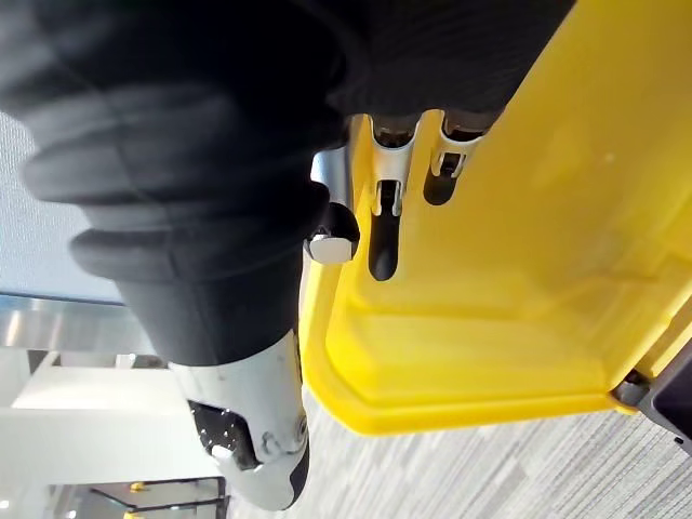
How far from the camera would you say the spot at x=242, y=469 is?
Options: 0.102 m | 0.072 m
0.072 m
Determine whether the spot at x=494, y=45 or the yellow lid at x=518, y=269 is closer to the camera.
Options: the yellow lid at x=518, y=269 | the spot at x=494, y=45
the spot at x=494, y=45
Can you tell me which is farther away, the spot at x=481, y=67 or the spot at x=568, y=67?
Options: the spot at x=481, y=67 | the spot at x=568, y=67
the spot at x=568, y=67
For this image, determine the depth of the spot at x=309, y=227.
Options: 0.031 m | 0.088 m | 0.044 m | 0.062 m
0.062 m
As seen in the photo, which lies farther from the camera: the spot at x=443, y=60 or the spot at x=323, y=241?
Options: the spot at x=323, y=241 | the spot at x=443, y=60
the spot at x=323, y=241
how far apart the spot at x=481, y=67 and the yellow lid at x=518, y=269
Options: 0.082 m | 0.169 m
0.169 m
How far do you reckon the spot at x=309, y=227 is from the spot at x=323, y=241?
Options: 0.053 m | 0.079 m | 0.036 m | 0.116 m
0.036 m
